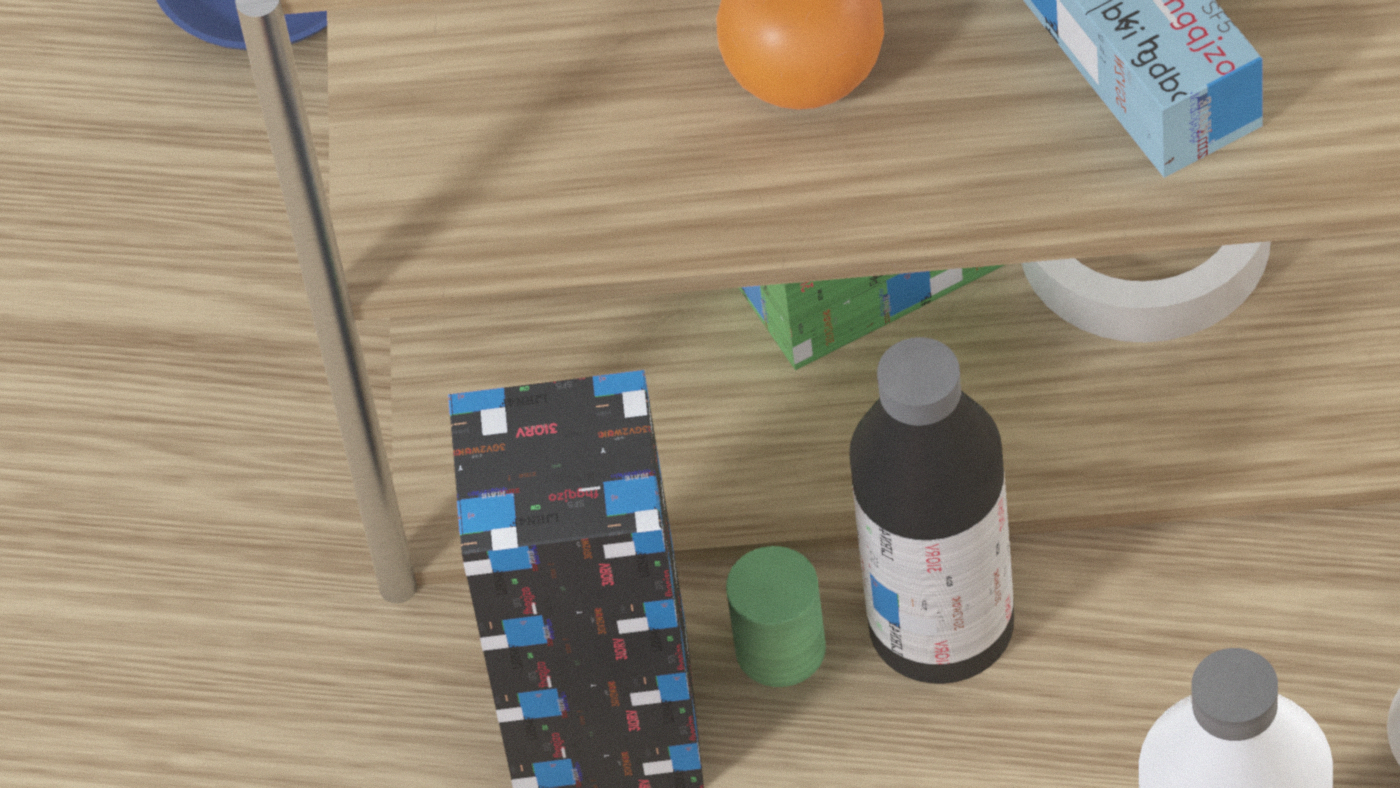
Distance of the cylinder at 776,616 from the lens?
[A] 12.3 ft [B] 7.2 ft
B
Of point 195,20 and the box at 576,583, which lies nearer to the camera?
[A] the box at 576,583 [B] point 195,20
A
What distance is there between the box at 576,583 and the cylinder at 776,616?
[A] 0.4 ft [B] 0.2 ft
A
